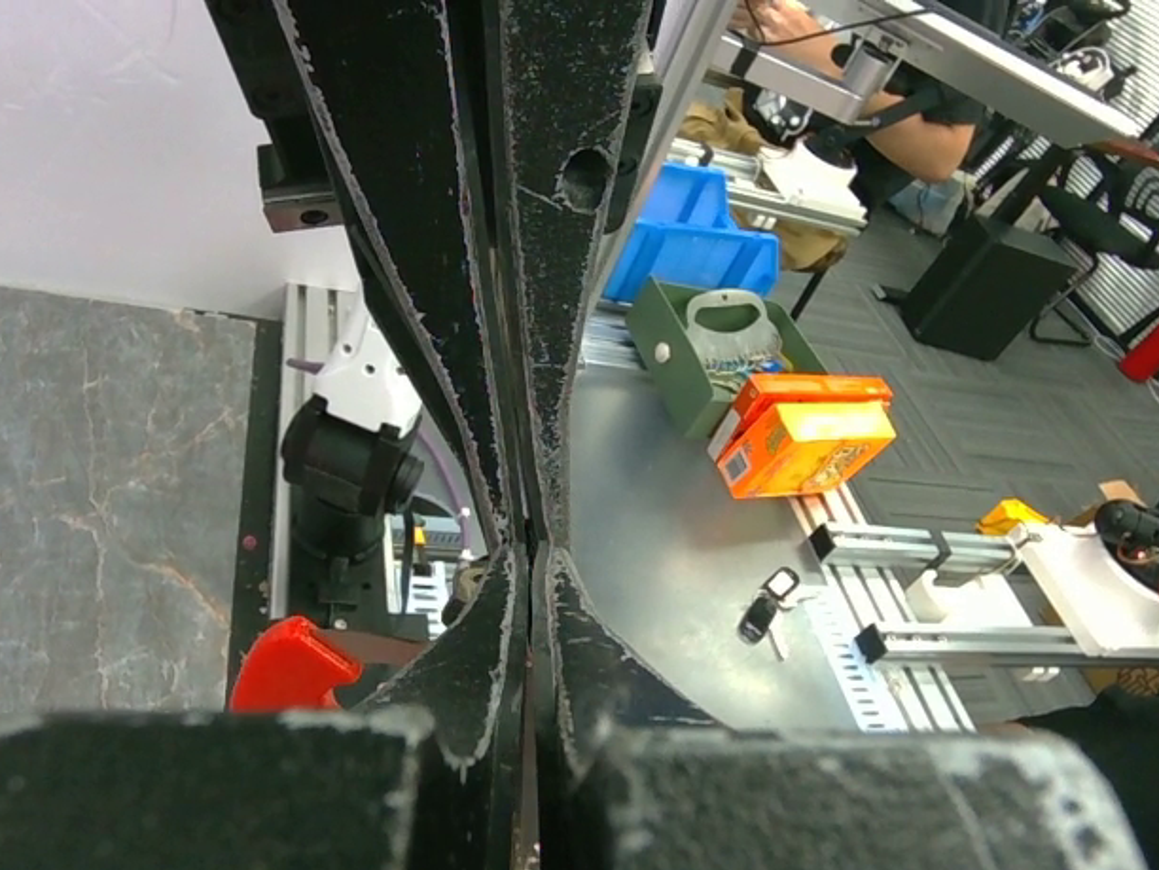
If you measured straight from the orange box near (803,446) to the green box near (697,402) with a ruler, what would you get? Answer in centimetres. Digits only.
11.8
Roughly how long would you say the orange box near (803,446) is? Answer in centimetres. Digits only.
16.0
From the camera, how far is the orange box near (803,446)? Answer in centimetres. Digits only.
75.2
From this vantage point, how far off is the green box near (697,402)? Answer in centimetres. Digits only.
82.1
